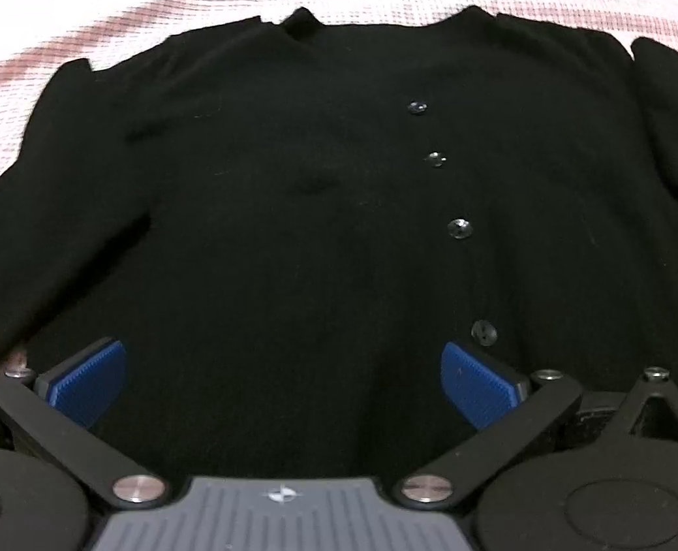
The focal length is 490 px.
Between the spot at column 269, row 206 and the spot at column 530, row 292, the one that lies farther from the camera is the spot at column 269, row 206.
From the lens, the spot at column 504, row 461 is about 7.3 centimeters away.
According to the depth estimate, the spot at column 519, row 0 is 45.1 centimeters from the camera.
